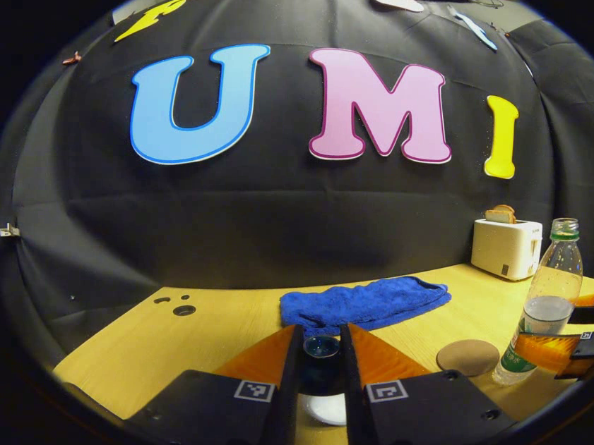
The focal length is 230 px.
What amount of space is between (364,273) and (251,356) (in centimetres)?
49.8

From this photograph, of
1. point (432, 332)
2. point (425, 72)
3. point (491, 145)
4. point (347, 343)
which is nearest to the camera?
point (347, 343)

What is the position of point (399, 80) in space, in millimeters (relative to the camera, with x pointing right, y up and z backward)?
(225, 380, -391)

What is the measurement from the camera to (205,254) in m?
0.516

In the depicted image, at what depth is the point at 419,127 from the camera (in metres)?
0.428

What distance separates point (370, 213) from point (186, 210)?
408 mm

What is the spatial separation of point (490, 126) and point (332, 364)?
2.406 feet

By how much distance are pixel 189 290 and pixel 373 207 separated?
1.785ft

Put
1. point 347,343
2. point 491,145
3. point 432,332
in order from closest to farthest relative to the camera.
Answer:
point 347,343 < point 432,332 < point 491,145

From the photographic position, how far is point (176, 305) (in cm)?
46.7

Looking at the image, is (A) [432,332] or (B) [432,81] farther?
(B) [432,81]

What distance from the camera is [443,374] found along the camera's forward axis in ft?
0.190

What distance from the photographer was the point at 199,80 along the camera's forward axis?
36.0 cm

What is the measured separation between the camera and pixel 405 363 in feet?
0.263

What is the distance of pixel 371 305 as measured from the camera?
39.5cm

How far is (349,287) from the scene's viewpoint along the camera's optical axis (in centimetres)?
54.3

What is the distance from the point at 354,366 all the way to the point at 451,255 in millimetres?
630

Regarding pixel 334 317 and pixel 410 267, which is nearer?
pixel 334 317

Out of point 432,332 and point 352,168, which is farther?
point 352,168

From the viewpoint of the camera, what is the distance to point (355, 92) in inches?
15.84

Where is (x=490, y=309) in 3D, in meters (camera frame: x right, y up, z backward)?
(0.375, -0.200, -0.296)

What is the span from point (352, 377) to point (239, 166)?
17.20 inches

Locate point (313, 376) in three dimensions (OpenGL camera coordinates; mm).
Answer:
(7, -99, -102)
